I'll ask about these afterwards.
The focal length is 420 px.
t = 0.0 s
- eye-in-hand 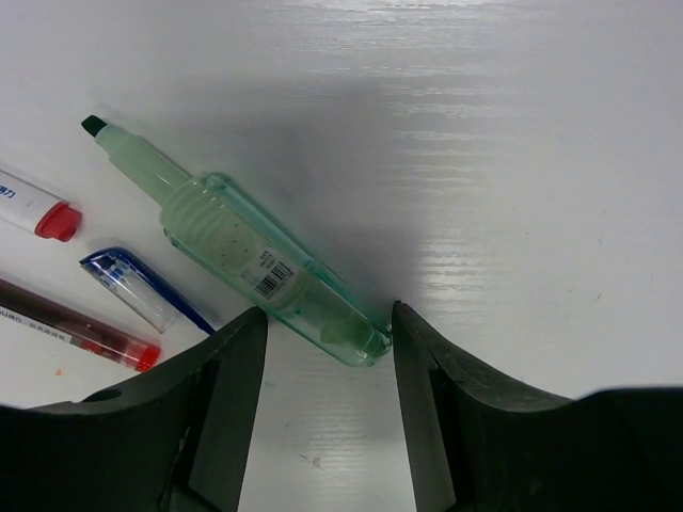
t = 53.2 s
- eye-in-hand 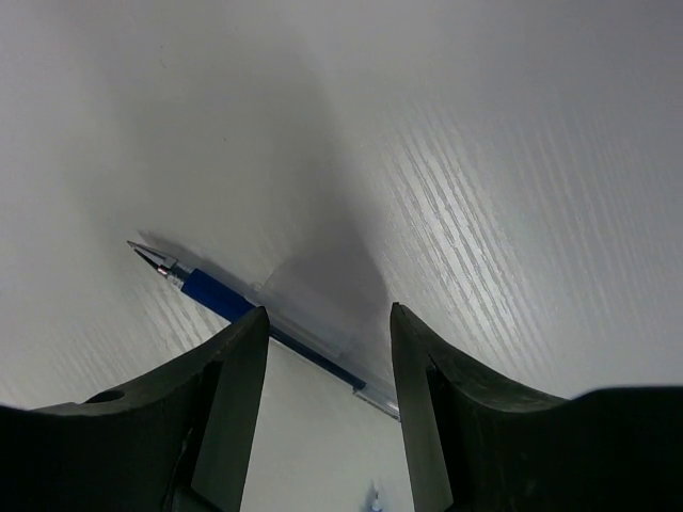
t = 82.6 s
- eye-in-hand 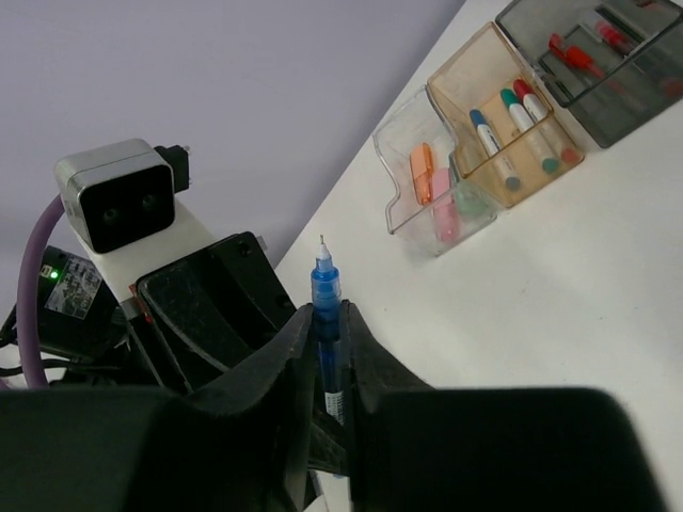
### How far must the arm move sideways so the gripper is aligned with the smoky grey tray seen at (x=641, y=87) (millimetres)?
206 right

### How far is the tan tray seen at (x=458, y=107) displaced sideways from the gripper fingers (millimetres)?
128 right

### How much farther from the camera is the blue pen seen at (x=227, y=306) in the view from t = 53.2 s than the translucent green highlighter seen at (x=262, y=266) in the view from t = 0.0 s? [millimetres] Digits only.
22

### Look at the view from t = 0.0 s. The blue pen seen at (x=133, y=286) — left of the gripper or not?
yes

